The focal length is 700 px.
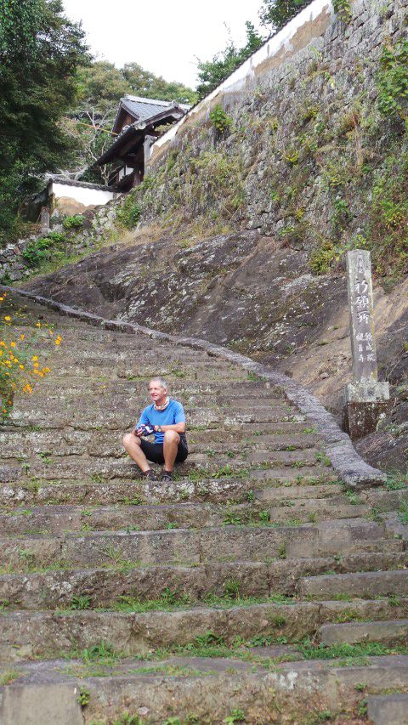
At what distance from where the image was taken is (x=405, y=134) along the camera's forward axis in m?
11.8

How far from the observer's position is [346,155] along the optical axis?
13391 mm

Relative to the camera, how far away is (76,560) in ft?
16.1

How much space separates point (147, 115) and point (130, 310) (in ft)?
51.8

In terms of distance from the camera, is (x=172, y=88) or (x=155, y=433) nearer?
(x=155, y=433)

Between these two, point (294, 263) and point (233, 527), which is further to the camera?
point (294, 263)

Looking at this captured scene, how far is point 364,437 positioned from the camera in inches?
309

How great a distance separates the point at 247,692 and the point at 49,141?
45.3 feet

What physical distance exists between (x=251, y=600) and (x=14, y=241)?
22690 millimetres

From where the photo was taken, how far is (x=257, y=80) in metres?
18.5

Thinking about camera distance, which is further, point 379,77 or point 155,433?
point 379,77

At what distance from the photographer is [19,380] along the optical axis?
8398mm

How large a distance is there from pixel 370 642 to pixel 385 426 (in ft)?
12.9

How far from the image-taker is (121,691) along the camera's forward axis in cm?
343

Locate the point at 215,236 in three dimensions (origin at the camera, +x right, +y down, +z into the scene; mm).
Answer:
(277, -3038, 16906)

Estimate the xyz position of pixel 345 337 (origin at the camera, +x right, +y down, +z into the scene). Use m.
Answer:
(2.08, -0.37, 10.28)

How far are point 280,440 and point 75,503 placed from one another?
253cm

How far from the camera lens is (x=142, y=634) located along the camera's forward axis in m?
4.16

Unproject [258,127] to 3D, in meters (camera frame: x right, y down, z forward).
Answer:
(1.38, -5.91, 17.58)

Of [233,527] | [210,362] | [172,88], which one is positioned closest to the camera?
[233,527]

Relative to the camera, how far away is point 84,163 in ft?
117

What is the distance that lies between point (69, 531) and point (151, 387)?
1.62 m

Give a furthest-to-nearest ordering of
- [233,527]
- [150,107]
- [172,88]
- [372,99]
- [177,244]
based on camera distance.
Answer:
[172,88] > [150,107] > [177,244] > [372,99] > [233,527]
